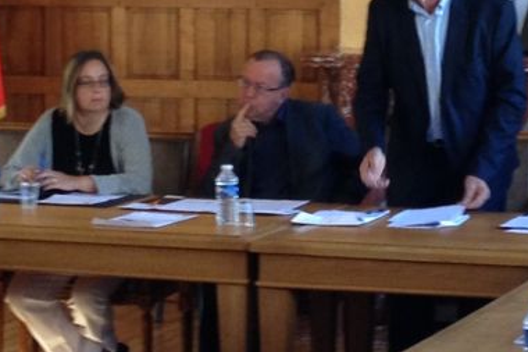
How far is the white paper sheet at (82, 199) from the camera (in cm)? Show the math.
Opposite edges: (41, 199), (123, 199)
Physical span ~ 27.4 cm
Apparent span = 123 - 41 = 82 px
Focal length ~ 1550 px
Depth = focal length * physical span / apparent span = 1550 * 27.4 / 82 = 517.9 cm
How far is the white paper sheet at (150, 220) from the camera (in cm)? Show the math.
Opposite edges: (92, 220), (188, 219)
Physical span ~ 28.8 cm
Apparent span = sqrt((188 - 92)**2 + (220 - 219)**2) = 96 px
Depth = focal length * physical span / apparent span = 1550 * 28.8 / 96 = 465.0 cm
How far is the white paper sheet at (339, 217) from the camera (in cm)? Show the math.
Opposite edges: (291, 218), (384, 217)
Physical span ~ 28.1 cm
Apparent span = sqrt((384 - 291)**2 + (218 - 217)**2) = 93 px
Depth = focal length * physical span / apparent span = 1550 * 28.1 / 93 = 468.3 cm
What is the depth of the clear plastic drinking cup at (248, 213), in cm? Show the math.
Opposite edges: (246, 199), (248, 227)
Physical span ~ 8.5 cm
Apparent span = sqrt((248 - 246)**2 + (227 - 199)**2) = 28 px
Depth = focal length * physical span / apparent span = 1550 * 8.5 / 28 = 470.5 cm
